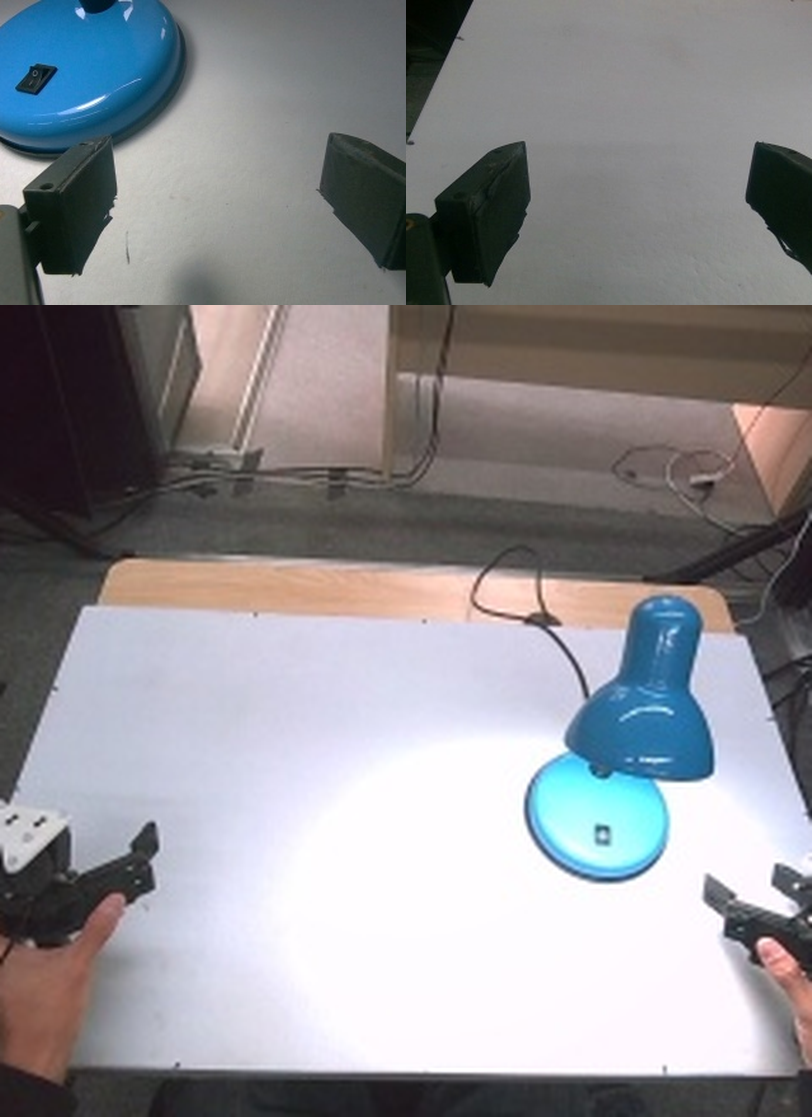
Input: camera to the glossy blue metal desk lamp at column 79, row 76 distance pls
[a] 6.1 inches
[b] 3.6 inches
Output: [a]
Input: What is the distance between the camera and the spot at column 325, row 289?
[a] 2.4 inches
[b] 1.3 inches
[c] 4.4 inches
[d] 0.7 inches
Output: [c]
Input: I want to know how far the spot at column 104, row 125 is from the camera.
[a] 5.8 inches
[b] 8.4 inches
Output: [a]
